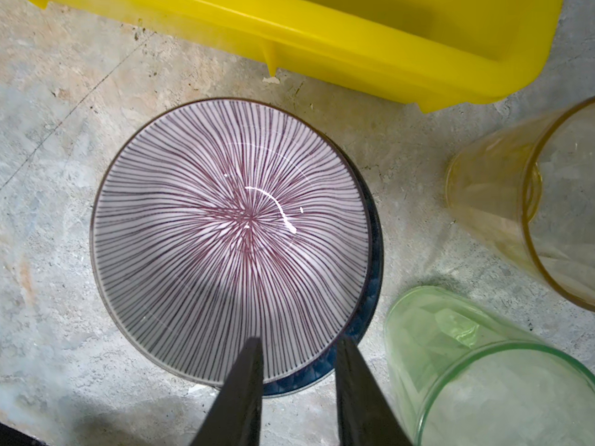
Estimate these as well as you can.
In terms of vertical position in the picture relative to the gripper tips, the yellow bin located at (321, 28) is further up.
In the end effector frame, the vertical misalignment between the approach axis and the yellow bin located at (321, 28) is 8.3 centimetres up.
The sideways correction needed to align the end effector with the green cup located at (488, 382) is 7.7 centimetres right.
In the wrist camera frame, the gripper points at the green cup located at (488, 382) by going down.
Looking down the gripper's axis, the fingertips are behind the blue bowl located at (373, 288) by 3.3 centimetres.
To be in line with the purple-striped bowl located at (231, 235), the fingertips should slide 3.5 centimetres left.
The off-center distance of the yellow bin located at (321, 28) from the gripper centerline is 1.0 centimetres right.
